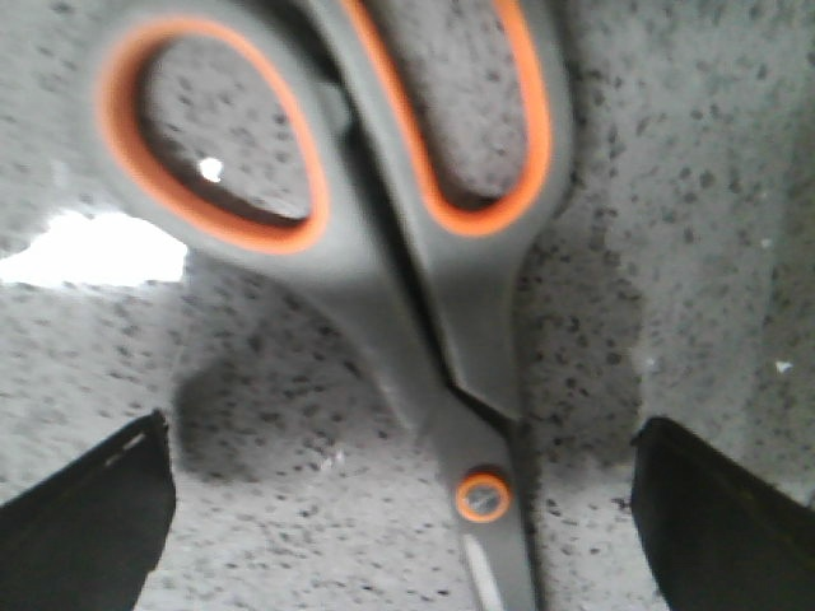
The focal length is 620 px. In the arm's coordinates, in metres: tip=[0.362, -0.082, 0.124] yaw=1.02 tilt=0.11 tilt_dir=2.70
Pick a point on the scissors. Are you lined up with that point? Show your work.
Scissors: pixel (409, 270)
Where the gripper would land: (415, 447)
Offset right in the image ≈ 0.000 m
Offset up in the image ≈ 0.036 m
Image right, in the arm's axes = (cos(yaw), sin(yaw)) = (cos(1.02), sin(1.02)) = (0.523, 0.852)
Image up, in the arm's axes = (-sin(yaw), cos(yaw)) = (-0.852, 0.523)
Move = offset right * image right + offset up * image up = 0.000 * (0.523, 0.852) + 0.036 * (-0.852, 0.523) = (-0.031, 0.019) m
New position = tip + move = (0.362, -0.082) + (-0.031, 0.019) = (0.331, -0.063) m
Distance to move = sqrt((-0.031)^2 + 0.019^2) = 0.036 m
Lined up (within 0.02 m)? 0.036 >= 0.02, so no
